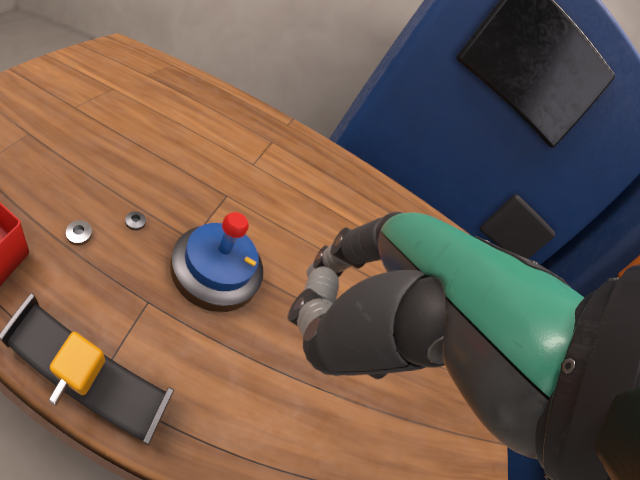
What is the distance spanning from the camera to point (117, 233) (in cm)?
43.0

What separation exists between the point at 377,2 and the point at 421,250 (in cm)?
244.8

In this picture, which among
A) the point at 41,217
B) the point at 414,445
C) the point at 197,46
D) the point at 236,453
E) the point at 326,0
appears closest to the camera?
the point at 236,453

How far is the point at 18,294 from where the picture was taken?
285mm

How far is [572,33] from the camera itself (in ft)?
2.266

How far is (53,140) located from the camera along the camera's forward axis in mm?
452

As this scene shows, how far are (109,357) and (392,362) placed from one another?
0.381 metres

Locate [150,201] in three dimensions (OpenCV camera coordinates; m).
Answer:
(-0.300, -0.068, 0.501)

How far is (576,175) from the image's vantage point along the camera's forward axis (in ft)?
3.438

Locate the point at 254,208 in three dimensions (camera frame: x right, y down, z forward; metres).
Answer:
(-0.131, -0.063, 0.623)

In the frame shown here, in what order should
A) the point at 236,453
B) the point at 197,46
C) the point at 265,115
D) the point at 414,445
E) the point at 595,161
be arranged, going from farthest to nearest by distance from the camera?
the point at 197,46 > the point at 595,161 > the point at 265,115 > the point at 414,445 > the point at 236,453

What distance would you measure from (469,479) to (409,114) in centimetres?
115.1

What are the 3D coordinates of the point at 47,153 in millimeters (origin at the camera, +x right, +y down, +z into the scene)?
(-521, -165, 429)

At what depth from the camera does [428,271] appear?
10.1 centimetres

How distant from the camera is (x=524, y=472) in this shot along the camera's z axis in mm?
835

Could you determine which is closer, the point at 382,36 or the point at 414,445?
the point at 414,445

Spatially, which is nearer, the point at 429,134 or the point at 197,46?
the point at 429,134

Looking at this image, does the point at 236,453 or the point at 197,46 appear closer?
the point at 236,453

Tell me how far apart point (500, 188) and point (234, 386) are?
4.187 feet

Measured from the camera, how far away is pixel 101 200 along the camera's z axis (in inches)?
17.58

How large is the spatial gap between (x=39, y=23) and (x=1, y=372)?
4.251 meters

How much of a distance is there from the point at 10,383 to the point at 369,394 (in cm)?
53.0

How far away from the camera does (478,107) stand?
101.4 cm
